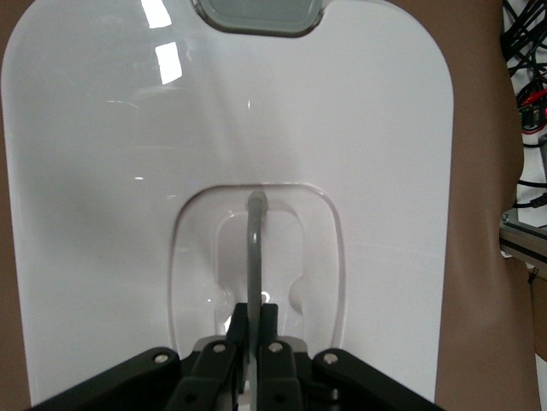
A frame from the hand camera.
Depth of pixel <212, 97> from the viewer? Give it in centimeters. 15.7
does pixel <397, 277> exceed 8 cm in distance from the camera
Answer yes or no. Yes
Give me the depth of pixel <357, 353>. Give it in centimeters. 19.4
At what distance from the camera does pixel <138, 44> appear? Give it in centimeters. 14.5
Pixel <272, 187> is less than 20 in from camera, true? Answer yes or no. Yes
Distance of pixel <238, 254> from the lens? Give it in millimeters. 171
